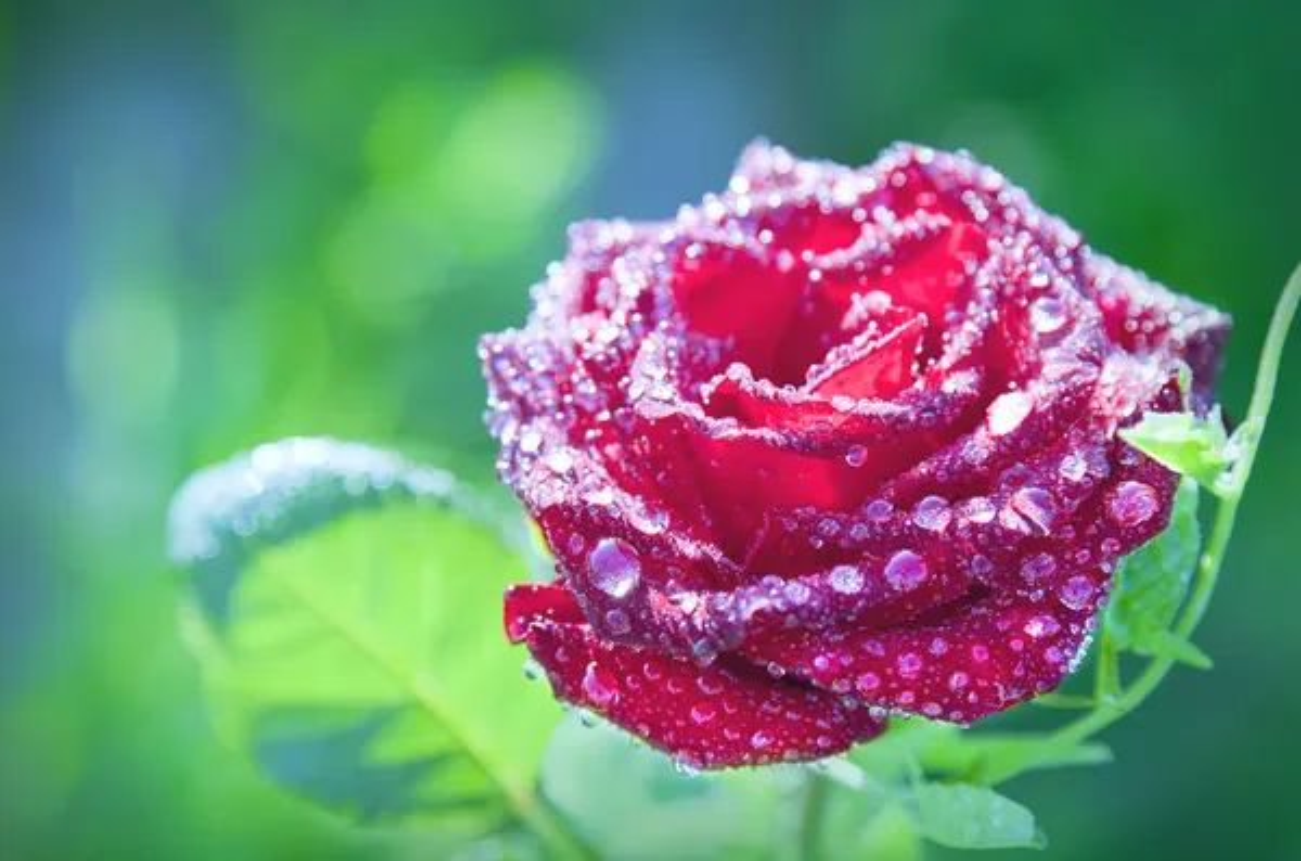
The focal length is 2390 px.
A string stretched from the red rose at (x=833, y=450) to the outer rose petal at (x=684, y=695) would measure 0.027 metres.
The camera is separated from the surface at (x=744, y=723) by 0.219 metres.
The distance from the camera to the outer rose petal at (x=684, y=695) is 0.221 metres.
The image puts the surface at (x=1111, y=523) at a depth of 0.219 metres.
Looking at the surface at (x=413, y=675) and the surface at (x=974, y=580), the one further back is the surface at (x=413, y=675).
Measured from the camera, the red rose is 0.221 metres away.
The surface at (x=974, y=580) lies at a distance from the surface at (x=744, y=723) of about 0.025 metres.
